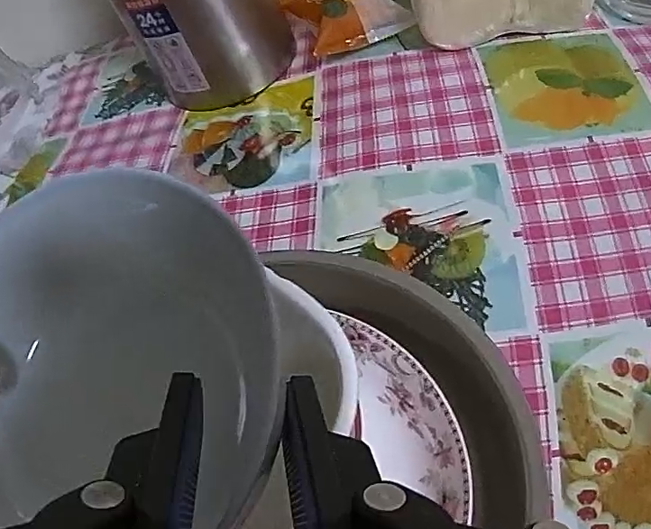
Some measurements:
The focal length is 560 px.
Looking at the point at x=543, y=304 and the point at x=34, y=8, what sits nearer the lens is the point at x=543, y=304.
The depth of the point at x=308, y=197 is 0.358 m.
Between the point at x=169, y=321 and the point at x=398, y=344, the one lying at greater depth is the point at x=398, y=344.
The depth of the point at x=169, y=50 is 0.394 m.
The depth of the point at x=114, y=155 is 0.436 m.
